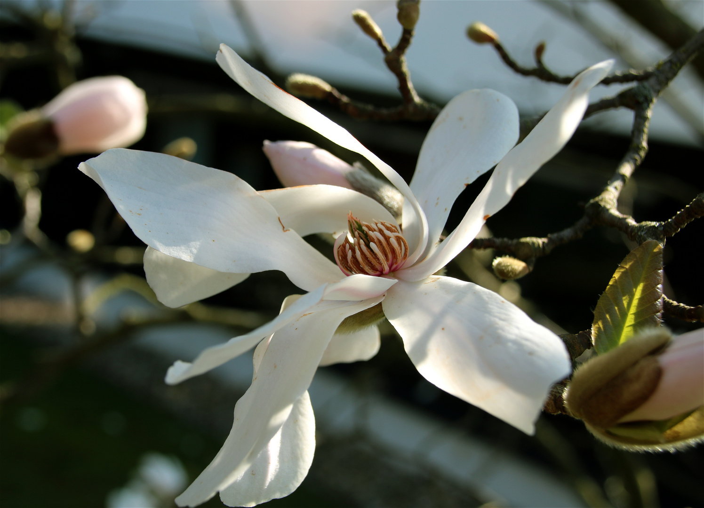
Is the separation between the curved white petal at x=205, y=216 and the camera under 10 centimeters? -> No.
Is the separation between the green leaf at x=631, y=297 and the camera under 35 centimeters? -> Yes.
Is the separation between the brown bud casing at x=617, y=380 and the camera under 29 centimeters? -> Yes.
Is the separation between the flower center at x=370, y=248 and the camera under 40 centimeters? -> Yes.
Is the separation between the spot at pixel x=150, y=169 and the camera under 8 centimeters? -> No.
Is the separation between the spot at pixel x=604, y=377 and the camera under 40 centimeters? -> Yes.
